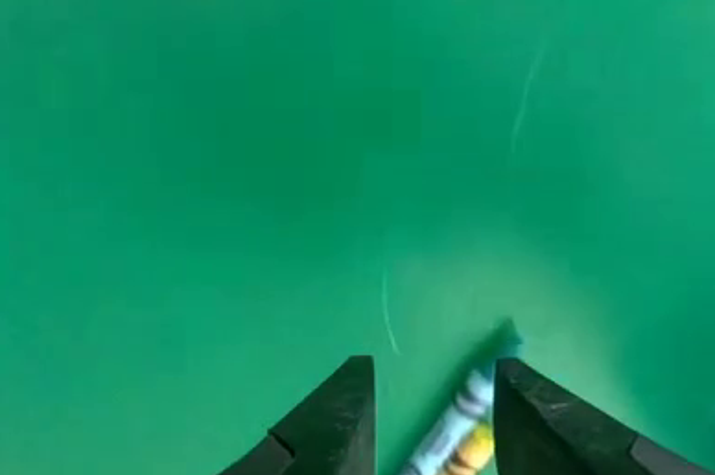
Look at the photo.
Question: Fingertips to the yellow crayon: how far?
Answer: about 2.3 in

